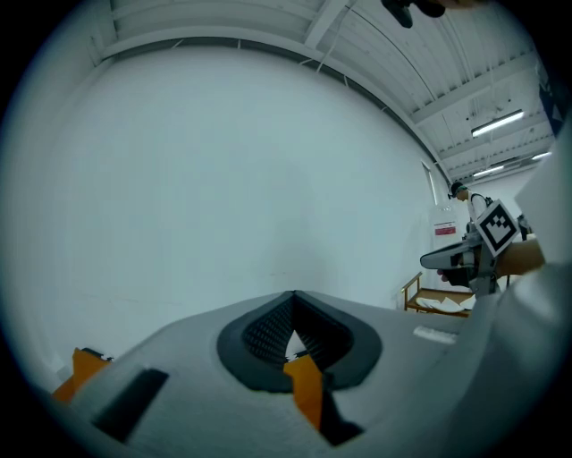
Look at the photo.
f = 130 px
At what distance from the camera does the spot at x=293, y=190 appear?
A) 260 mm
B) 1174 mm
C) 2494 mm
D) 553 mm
D) 553 mm

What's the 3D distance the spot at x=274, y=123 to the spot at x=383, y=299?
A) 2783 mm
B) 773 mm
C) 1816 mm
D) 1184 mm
D) 1184 mm

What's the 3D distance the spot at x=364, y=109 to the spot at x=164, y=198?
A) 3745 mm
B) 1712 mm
B) 1712 mm

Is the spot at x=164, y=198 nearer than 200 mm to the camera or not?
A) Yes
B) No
B) No

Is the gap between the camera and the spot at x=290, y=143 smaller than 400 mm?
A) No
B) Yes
A) No

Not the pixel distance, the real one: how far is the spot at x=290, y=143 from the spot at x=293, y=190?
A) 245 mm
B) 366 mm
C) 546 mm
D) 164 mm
A) 245 mm

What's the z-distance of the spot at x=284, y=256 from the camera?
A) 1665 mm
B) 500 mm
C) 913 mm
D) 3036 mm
B) 500 mm

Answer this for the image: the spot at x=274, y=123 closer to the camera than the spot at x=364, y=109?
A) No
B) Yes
B) Yes

